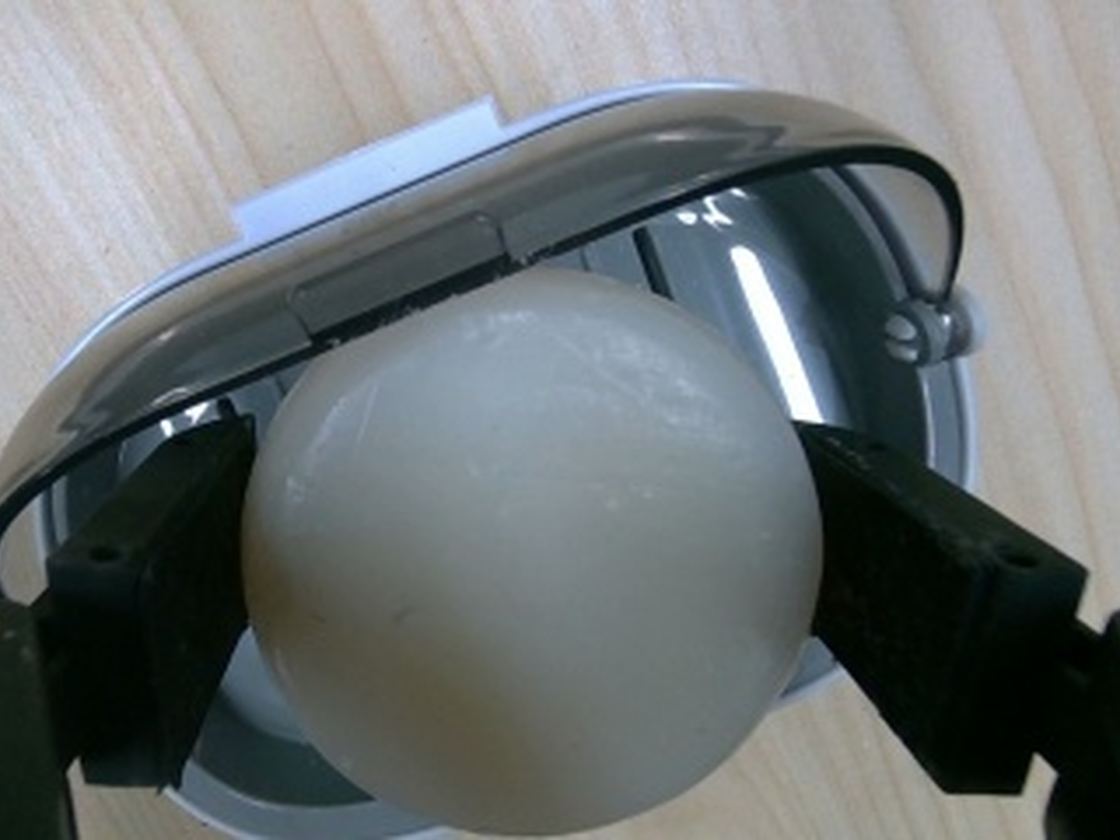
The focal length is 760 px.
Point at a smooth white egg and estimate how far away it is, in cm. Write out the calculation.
Location: (533, 526)
Opposite edges: (271, 665), (804, 452)
Size in pixels = √((804 − 271)² + (665 − 452)²) = 574 px
Physical size ≈ 6.2 cm
Distance from the camera = focal length × physical size / size in pixels = 760 × 6.2 / 574 = 8.2 cm
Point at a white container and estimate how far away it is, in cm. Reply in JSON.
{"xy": [400, 166], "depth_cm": 13.3}
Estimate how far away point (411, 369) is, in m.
0.076
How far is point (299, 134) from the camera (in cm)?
13.3
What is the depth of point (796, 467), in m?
0.081
